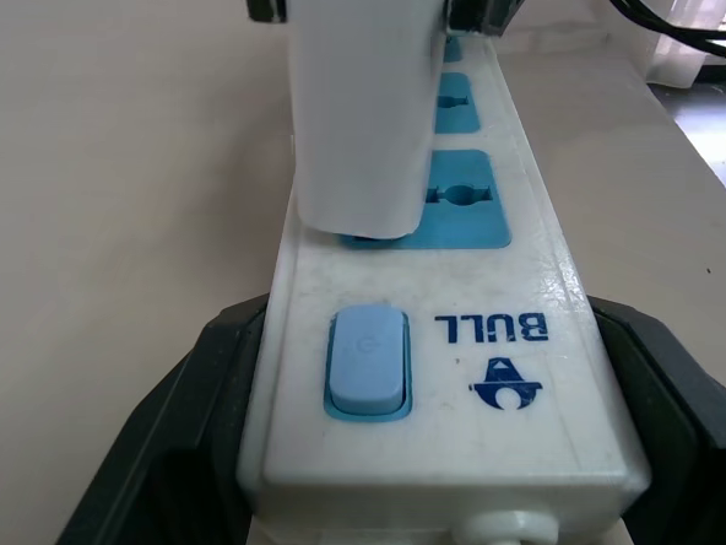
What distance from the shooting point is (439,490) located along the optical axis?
63 millimetres

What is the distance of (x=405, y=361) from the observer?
0.073m

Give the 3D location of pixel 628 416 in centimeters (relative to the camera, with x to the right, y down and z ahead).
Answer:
(3.8, 2.1, 6.8)

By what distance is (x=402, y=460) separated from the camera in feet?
0.211

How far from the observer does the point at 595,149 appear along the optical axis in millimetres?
169

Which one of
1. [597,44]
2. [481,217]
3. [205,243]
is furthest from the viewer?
[597,44]

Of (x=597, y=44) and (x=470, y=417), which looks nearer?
(x=470, y=417)

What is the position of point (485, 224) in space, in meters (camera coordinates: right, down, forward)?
(0.024, -0.010, 0.095)

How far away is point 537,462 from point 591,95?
0.582ft

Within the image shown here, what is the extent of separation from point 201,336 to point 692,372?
0.074 meters

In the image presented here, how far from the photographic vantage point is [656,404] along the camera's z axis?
2.56 inches

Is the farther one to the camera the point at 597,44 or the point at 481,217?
the point at 597,44

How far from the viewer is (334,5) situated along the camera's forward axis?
0.198ft

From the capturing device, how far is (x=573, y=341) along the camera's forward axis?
0.248 feet

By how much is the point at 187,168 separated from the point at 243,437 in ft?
0.388

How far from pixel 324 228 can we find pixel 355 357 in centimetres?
2.7

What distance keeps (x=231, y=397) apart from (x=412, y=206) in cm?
4.5

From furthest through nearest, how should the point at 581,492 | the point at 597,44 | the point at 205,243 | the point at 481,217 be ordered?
the point at 597,44 > the point at 205,243 > the point at 481,217 > the point at 581,492

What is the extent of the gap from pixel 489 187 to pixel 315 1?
0.182ft

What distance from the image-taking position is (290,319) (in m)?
0.081

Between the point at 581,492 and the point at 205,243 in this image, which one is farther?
the point at 205,243

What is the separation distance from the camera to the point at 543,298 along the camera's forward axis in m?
0.082

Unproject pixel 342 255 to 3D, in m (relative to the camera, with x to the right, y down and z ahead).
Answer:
(-0.004, -0.003, 0.090)
